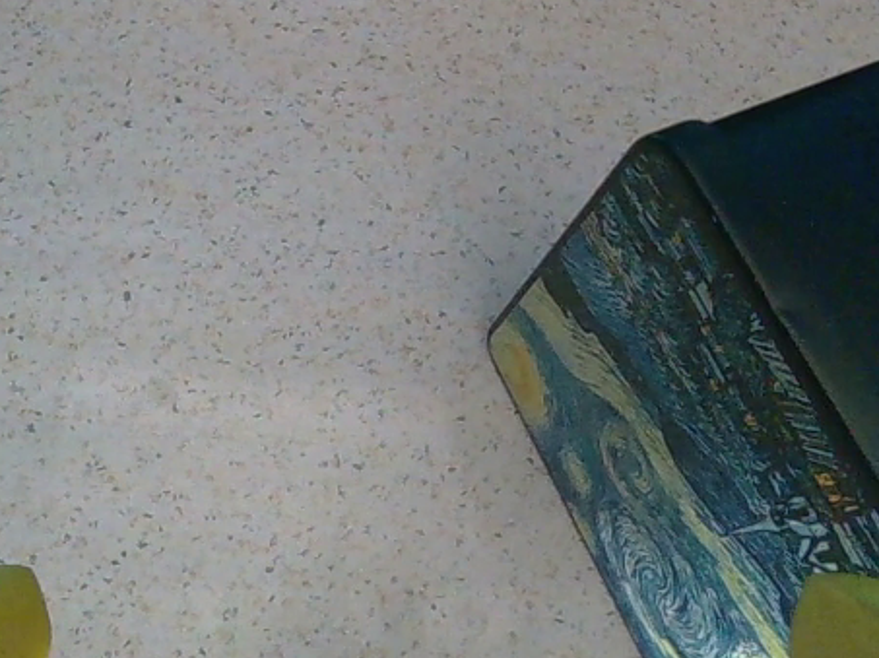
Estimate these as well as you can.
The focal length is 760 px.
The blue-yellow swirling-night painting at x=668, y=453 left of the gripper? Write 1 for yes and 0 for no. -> 0
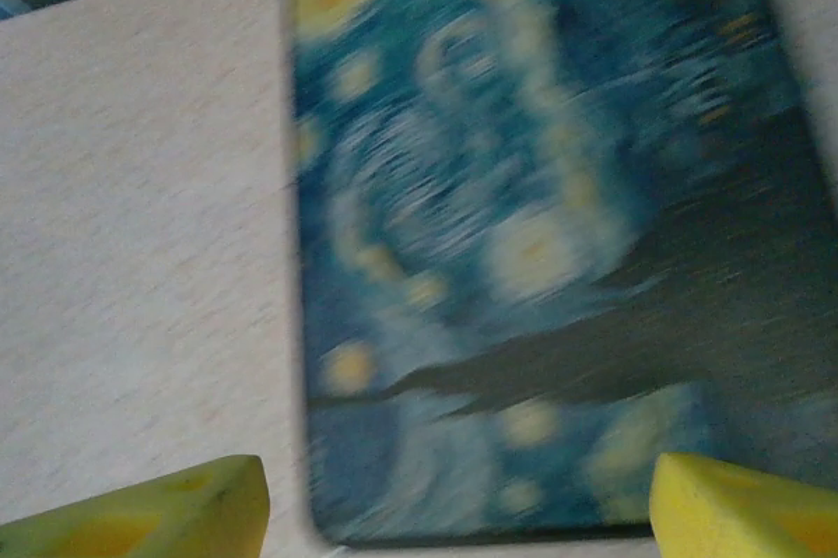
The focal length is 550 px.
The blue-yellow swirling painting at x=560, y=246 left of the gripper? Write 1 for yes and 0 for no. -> 0
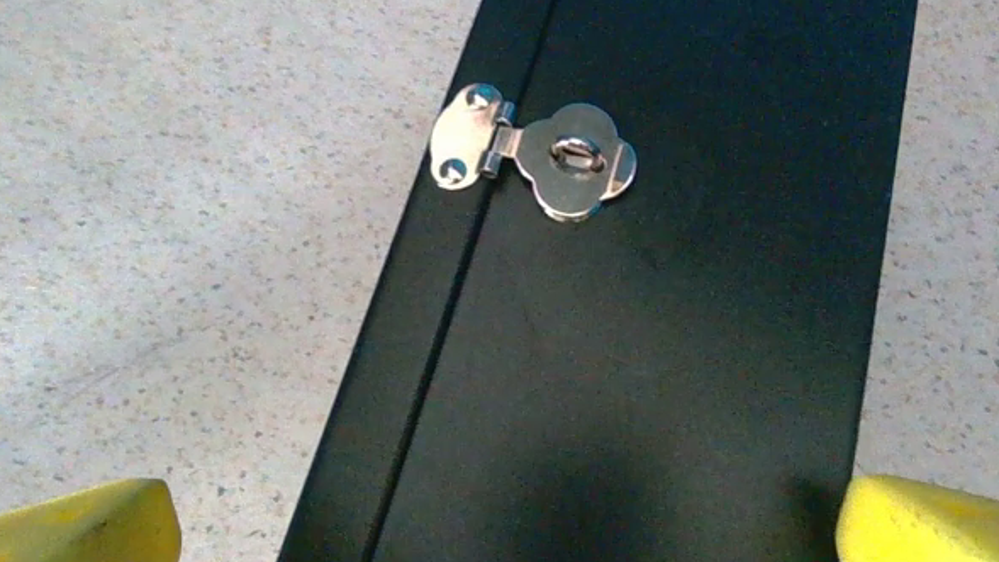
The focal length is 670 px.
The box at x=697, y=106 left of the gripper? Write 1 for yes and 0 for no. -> 0
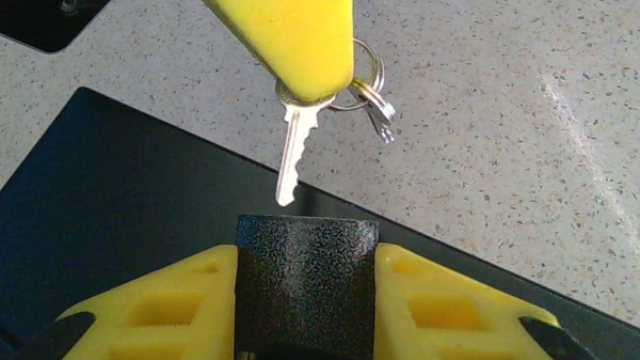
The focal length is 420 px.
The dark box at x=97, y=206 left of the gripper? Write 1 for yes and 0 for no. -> 1
